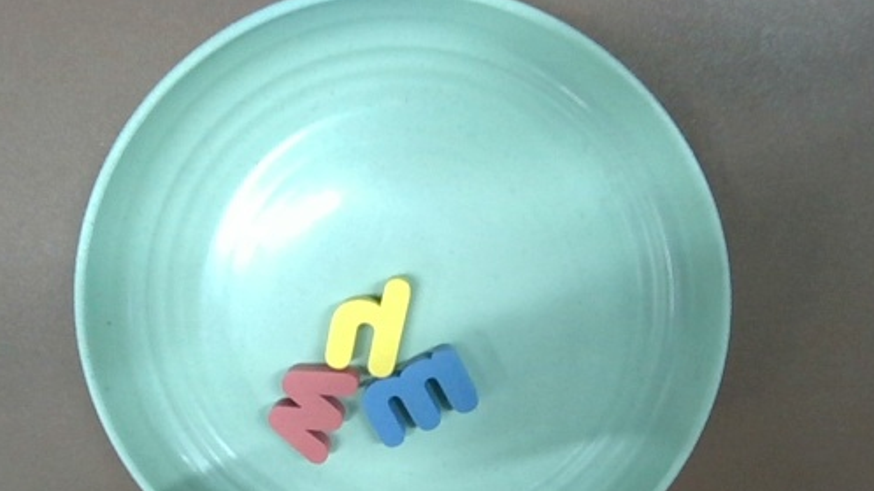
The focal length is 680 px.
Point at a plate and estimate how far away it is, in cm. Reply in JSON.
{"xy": [430, 134], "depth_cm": 21.2}
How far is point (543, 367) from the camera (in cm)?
23.3
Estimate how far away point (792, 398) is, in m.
0.241
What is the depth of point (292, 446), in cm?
23.9
